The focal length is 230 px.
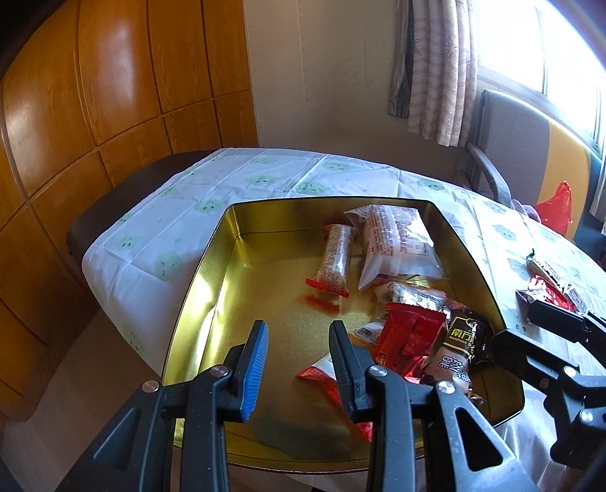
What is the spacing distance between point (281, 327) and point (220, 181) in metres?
0.385

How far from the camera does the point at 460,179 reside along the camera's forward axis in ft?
3.099

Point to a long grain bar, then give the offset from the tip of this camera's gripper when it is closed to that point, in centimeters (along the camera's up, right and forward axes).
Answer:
[337,257], offset (4.1, 4.2, 11.1)

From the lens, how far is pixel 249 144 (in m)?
1.559

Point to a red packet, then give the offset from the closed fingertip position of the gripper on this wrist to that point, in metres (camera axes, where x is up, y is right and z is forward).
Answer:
[413, 333], offset (-0.016, 0.085, 0.020)

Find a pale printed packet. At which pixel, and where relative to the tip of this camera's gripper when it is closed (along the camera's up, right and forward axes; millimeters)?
(398, 242), offset (56, 99, 83)

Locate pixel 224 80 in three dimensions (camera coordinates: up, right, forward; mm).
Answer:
(1175, -467, 1087)

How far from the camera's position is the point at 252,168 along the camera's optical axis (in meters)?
0.505

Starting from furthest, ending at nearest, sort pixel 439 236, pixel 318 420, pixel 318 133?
1. pixel 318 133
2. pixel 439 236
3. pixel 318 420

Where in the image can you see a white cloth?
(242, 197)

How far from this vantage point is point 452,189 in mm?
405

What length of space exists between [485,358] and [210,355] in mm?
253

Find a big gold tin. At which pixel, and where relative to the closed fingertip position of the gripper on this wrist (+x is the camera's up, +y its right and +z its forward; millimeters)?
(212, 288), offset (9, -91, 107)

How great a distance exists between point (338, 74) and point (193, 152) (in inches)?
39.88

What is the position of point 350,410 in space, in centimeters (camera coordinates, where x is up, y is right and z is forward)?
(-5.0, 1.8, 6.6)

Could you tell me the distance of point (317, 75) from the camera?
1091 mm

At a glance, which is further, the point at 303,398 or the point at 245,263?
the point at 245,263

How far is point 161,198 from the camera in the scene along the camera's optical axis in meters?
0.456

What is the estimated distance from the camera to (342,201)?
0.936ft

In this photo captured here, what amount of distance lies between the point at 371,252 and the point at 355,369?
15.9cm

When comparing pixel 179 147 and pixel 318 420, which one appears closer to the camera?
pixel 318 420

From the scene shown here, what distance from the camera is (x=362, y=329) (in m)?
0.193
